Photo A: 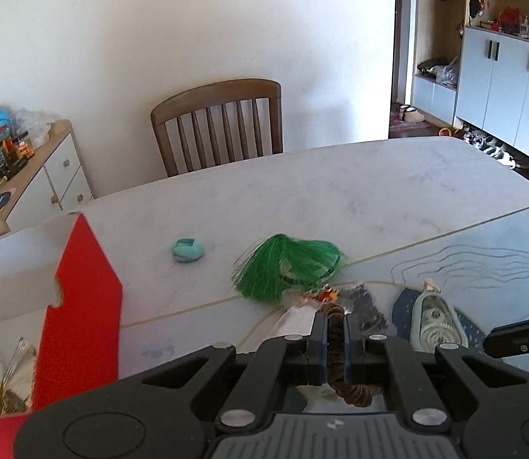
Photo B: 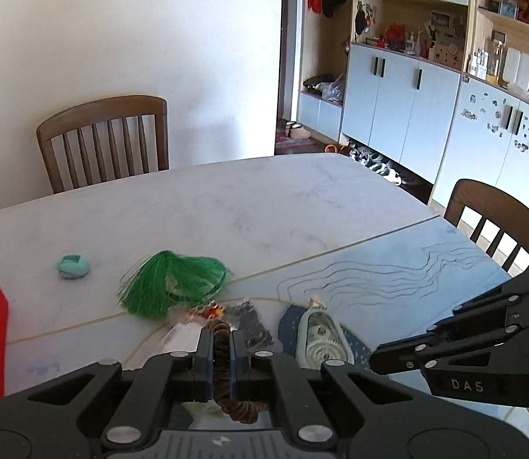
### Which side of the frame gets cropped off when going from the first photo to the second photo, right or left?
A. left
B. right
A

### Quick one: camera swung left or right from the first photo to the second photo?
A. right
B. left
A

